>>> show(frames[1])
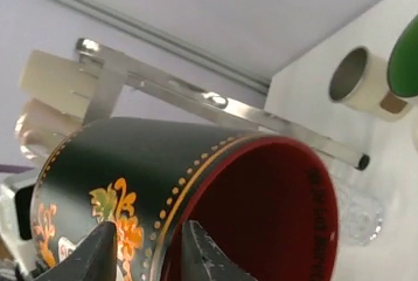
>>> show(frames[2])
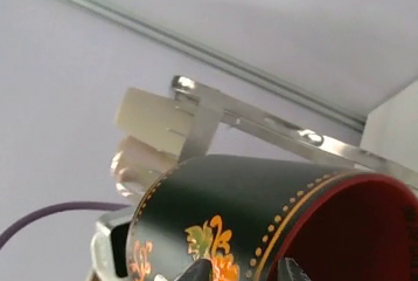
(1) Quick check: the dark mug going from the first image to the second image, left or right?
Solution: right
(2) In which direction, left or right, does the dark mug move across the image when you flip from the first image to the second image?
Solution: right
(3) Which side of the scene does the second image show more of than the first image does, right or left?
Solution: left
